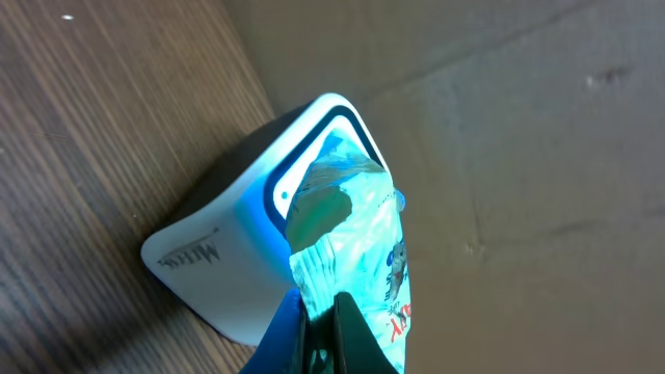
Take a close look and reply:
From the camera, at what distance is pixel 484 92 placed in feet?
0.773

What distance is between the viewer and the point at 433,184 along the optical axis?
0.894 ft

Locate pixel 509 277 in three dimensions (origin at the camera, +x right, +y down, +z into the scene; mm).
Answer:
(148, 76, 275)

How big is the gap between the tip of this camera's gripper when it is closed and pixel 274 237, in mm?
58

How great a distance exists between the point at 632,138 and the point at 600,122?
21 millimetres

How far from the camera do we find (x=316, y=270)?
0.266 ft

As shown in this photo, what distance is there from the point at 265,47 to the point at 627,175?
28.0 cm

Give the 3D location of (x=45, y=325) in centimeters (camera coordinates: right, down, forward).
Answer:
(-10.4, 5.1, 12.2)

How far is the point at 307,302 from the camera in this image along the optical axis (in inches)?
3.14

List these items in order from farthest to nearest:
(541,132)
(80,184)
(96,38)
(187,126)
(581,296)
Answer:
1. (581,296)
2. (541,132)
3. (187,126)
4. (96,38)
5. (80,184)

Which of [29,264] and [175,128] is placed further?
[175,128]

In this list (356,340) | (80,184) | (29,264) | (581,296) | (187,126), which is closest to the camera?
(356,340)

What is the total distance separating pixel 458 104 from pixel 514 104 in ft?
0.120

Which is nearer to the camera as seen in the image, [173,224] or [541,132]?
[173,224]

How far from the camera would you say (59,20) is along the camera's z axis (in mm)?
157

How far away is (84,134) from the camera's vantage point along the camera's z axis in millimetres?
152

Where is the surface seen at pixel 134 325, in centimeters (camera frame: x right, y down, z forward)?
(-8.6, 6.2, 14.7)

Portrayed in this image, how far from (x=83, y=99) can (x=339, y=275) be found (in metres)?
0.151

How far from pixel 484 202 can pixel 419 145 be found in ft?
0.219

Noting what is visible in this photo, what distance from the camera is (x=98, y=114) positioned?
16.0 cm

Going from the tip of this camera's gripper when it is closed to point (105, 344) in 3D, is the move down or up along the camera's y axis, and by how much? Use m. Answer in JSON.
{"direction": "down", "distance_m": 0.030}

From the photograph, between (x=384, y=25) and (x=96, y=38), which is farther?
(x=384, y=25)

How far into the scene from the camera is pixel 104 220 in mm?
149

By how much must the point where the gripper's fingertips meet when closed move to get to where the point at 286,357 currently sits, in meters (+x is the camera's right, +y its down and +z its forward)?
(-0.008, -0.004, -0.034)

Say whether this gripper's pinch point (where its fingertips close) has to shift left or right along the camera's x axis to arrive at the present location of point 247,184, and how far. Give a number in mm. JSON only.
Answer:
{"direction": "left", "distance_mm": 34}

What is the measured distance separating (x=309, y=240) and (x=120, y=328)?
114mm

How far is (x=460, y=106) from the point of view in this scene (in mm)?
245
